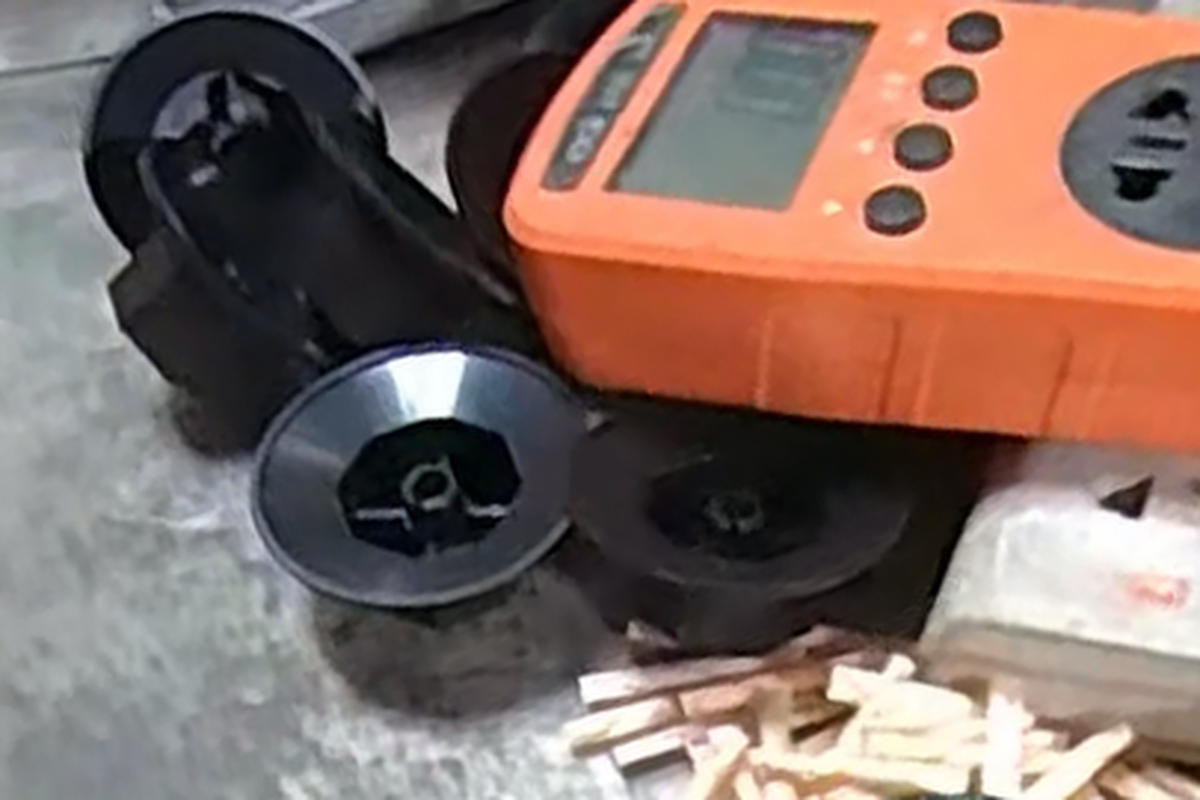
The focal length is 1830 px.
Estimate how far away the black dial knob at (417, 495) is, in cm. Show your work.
Edges: (252, 478), (575, 478)
True size ≈ 5.0 cm
Size in pixels = 575 − 252 = 323 px
Depth = focal length × true size ÷ size in pixels = 1830 × 5.0 ÷ 323 = 28.3 cm
